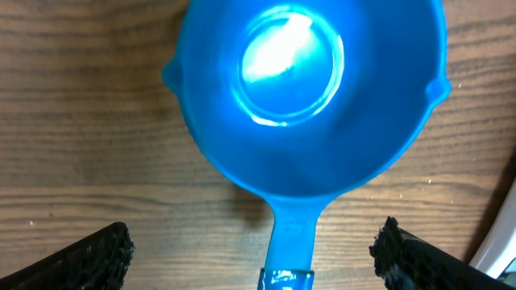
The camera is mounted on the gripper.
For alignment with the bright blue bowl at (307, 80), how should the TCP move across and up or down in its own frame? right 0.024 m; up 0.044 m
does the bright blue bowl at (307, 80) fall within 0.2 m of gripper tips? yes
